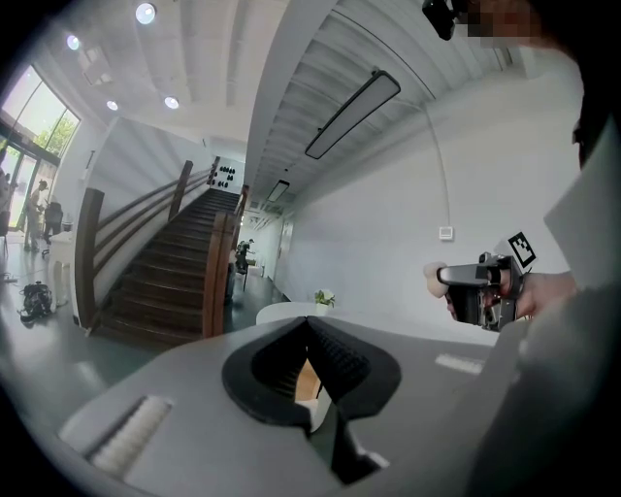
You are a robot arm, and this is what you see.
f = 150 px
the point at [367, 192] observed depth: 1.52 m.
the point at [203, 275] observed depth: 1.64 m.
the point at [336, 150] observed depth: 1.92 m.
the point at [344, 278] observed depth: 1.63 m.
